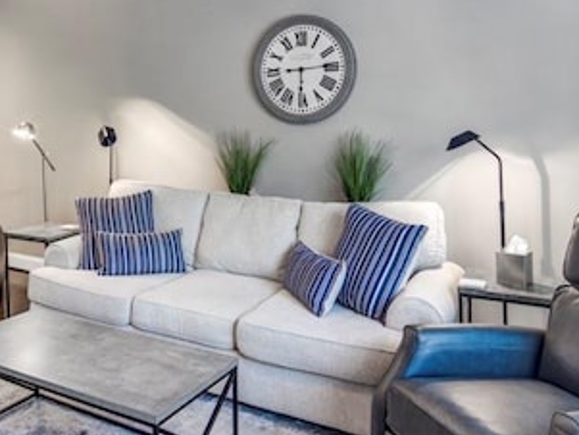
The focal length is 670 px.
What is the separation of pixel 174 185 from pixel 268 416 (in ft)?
7.51

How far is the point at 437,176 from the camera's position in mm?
4059

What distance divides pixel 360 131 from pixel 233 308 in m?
1.54

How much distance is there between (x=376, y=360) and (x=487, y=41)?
1.99m

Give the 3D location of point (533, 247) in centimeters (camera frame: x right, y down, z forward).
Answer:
(126, 17, 385)

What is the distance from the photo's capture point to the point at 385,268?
3.16m

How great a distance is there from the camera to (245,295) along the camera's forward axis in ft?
11.2

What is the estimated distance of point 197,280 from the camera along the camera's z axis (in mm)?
3669

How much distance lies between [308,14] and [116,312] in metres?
2.21

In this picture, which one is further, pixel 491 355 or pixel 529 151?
pixel 529 151

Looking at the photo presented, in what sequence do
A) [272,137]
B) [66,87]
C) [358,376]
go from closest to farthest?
[358,376] < [272,137] < [66,87]

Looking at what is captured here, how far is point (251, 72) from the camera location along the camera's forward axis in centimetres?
458

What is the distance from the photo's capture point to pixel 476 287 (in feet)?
10.8

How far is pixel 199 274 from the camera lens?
12.5ft

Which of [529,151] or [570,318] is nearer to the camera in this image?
[570,318]

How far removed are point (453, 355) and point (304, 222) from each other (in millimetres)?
1562

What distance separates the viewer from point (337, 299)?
10.8 feet

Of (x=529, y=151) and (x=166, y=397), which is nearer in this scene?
(x=166, y=397)

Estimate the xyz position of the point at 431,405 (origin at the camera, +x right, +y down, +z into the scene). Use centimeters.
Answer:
(42, 58, 213)

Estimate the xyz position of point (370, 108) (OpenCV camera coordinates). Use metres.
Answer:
(0.45, -0.63, 4.20)

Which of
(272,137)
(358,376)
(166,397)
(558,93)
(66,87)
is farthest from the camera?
(66,87)

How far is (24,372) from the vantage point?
2.31 m

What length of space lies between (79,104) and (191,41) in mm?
1191
